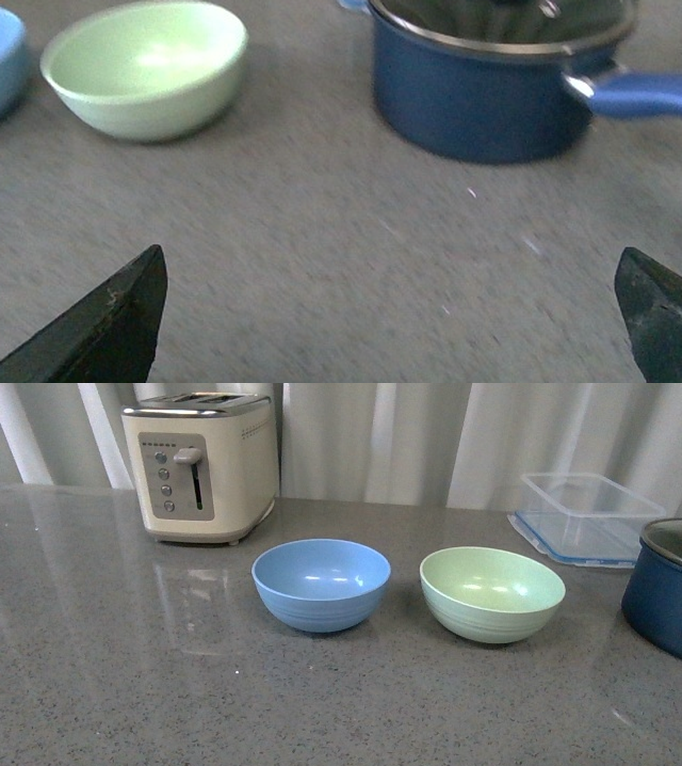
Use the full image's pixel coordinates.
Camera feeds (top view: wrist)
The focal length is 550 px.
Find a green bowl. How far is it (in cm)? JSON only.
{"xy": [146, 66], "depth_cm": 46.9}
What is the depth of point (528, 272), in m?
0.307
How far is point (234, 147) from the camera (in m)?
0.423
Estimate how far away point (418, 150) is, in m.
0.400
